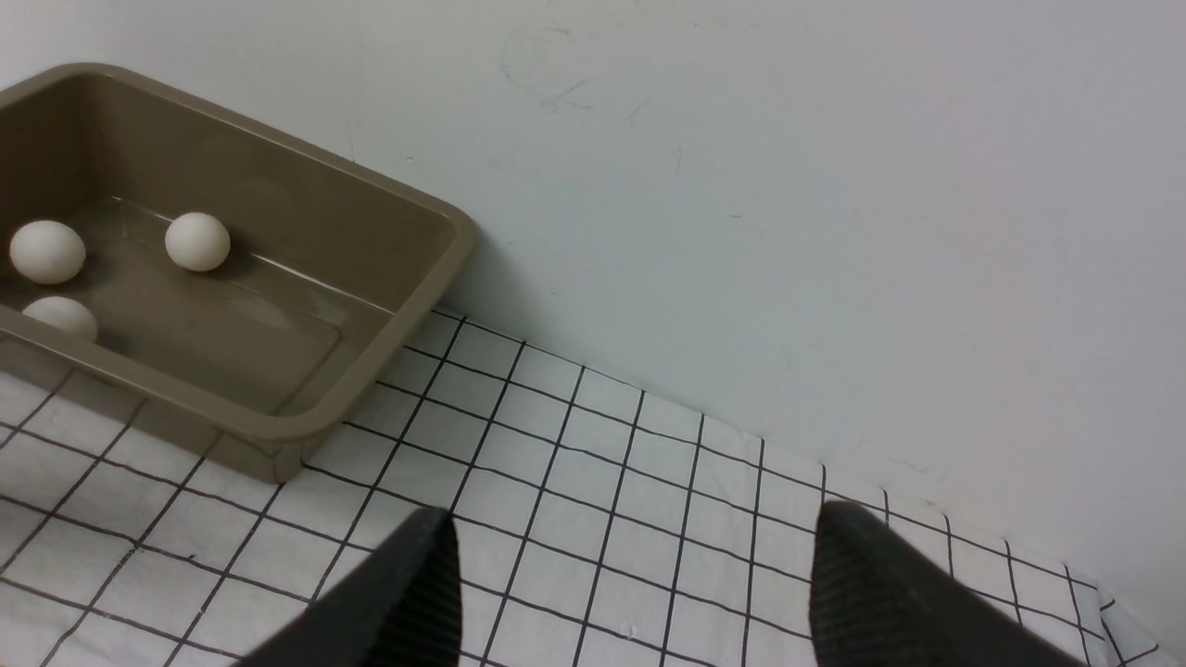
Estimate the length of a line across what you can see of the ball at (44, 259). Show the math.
Actual span ≈ 4.1 cm
Edges: (37, 281), (57, 221)
Apparent span = √((57 − 37)² + (281 − 221)²) = 63 px
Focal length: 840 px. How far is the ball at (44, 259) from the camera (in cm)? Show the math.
Depth = focal length × actual span ÷ apparent span = 840 × 4.1 ÷ 63 = 54.7 cm
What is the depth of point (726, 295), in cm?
56.4
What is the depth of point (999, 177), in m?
0.467
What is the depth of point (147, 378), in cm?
41.3
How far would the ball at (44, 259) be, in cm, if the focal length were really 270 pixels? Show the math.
Depth = focal length × actual span ÷ apparent span = 270 × 4.1 ÷ 63 = 17.6 cm
